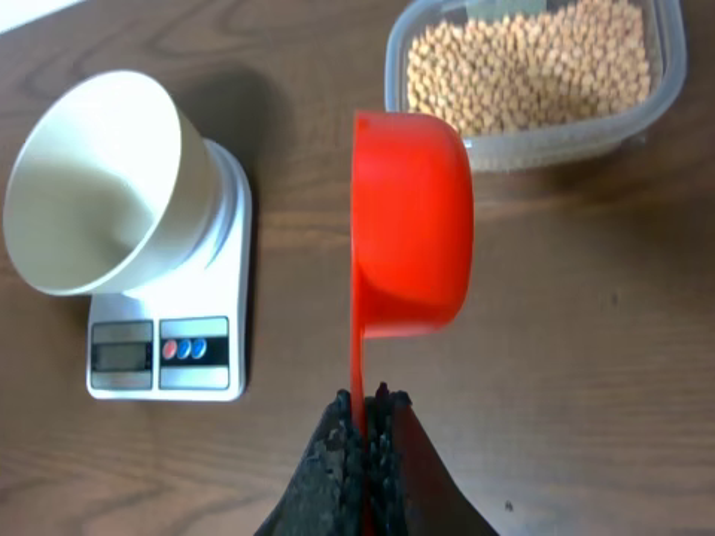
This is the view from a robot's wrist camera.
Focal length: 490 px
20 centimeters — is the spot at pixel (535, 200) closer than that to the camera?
Nope

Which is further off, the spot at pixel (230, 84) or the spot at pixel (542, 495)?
The spot at pixel (230, 84)

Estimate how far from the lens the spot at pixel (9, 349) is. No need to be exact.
47 centimeters

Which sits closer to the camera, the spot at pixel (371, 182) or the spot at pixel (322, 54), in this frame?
The spot at pixel (371, 182)

